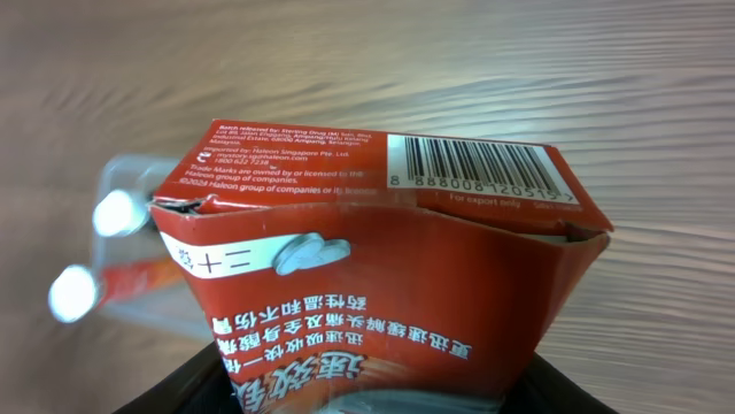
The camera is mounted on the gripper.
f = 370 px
How far away does the spot at (72,278) sit from the point where this was shot?
Answer: 27.4 cm.
Could you estimate how far the spot at (217,37) is from the camera?
Answer: 39.4 cm.
how far away is the spot at (380,285) from the camera in this shot
Answer: 6.1 cm.
Less than 50 cm from the camera: is that where the spot at (606,29) is?
Answer: Yep.
So how far away from us is the spot at (83,262) in this picture?
Answer: 44.7 cm.
